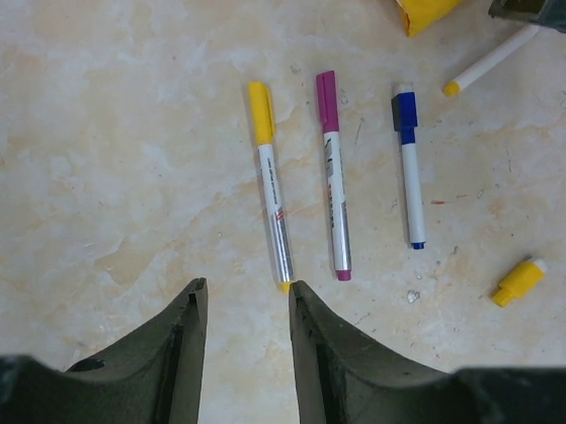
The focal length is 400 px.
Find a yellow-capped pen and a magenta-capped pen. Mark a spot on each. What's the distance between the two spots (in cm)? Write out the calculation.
Yellow-capped pen: at (258, 92), depth ≈ 25.9 cm
Magenta-capped pen: at (326, 83), depth ≈ 25.9 cm
Difference in the image plane ≈ 4.5 cm
Depth difference = 25.9 − 25.9 = 0.0 cm
Straight-line distance = √(difference in the image plane² + depth difference²) = √(4.5² + 0.0²) = 4.5 cm
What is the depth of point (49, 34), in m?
0.268
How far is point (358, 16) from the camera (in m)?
0.267
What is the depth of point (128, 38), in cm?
26.8
